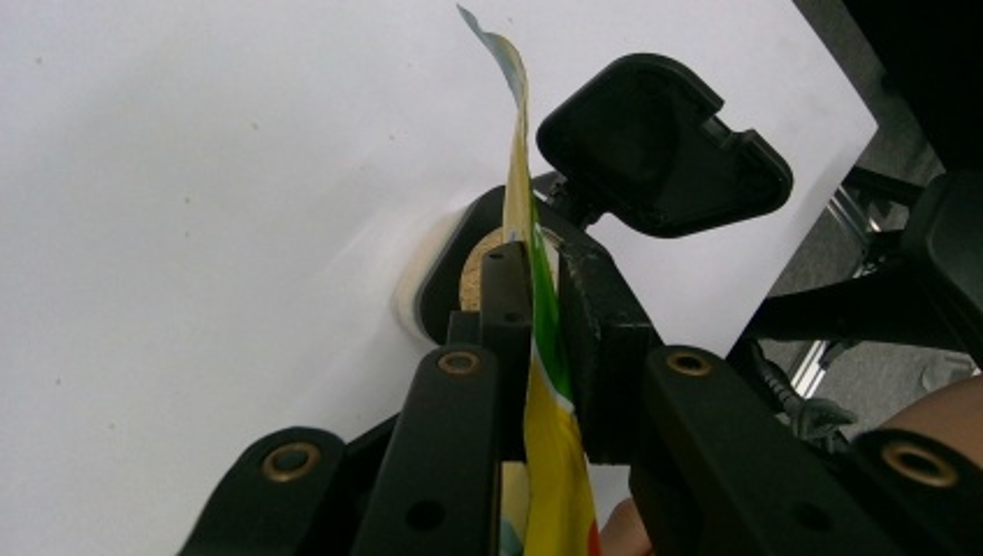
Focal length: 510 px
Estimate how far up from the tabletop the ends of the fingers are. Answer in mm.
About 171 millimetres
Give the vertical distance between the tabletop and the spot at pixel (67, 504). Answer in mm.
About 0 millimetres
